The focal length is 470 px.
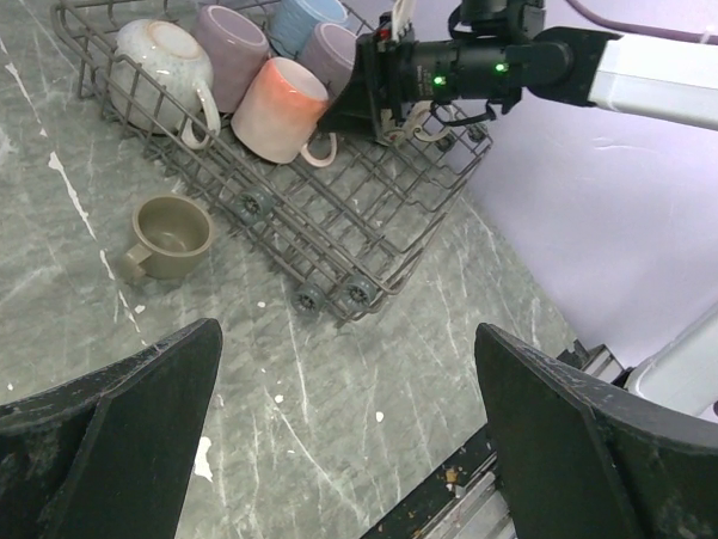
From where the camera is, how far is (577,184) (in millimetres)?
737

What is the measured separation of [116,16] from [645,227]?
30.25 inches

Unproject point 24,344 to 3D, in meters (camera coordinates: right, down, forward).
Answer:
(-0.242, 0.054, 0.330)

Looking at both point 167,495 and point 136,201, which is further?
point 136,201

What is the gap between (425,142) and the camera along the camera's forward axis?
79.3 centimetres

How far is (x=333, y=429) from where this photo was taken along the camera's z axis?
0.426m

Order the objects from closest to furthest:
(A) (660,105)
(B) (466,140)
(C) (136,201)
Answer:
(A) (660,105), (C) (136,201), (B) (466,140)

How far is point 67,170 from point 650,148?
72.3cm

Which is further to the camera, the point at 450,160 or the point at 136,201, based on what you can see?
the point at 450,160

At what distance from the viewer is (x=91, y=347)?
1.159 ft

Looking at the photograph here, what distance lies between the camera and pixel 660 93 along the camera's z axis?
37.6 centimetres

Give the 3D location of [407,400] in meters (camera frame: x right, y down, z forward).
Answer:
(0.051, 0.137, 0.489)

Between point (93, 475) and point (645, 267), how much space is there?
2.565 ft

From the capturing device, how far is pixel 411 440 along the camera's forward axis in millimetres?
465

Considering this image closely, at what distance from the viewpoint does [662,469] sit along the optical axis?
64 mm

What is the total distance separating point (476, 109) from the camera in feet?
2.511

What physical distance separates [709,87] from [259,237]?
0.403 metres

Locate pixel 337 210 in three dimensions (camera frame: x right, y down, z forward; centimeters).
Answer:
(-2.7, -7.4, 59.2)

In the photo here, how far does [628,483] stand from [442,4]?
2.977ft

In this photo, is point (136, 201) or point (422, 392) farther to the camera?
point (422, 392)

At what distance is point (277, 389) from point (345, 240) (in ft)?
0.710

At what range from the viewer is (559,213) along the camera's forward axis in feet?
2.512

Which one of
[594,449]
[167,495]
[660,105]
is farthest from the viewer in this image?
[660,105]
